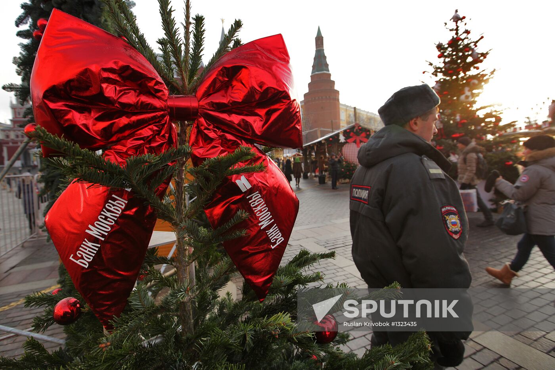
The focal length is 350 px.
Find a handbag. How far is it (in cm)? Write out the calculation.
Location: (512, 219)
Opposite edges: (511, 203), (513, 234)
Size in the image = sqrt((513 - 511)^2 + (234 - 203)^2) = 31 px
Physical size: about 35.4 cm
Depth = focal length * physical size / size in the image = 350 * 35.4 / 31 = 399.7 cm
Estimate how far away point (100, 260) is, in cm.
130.2
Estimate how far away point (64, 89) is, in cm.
122.4
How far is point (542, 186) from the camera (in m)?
3.855
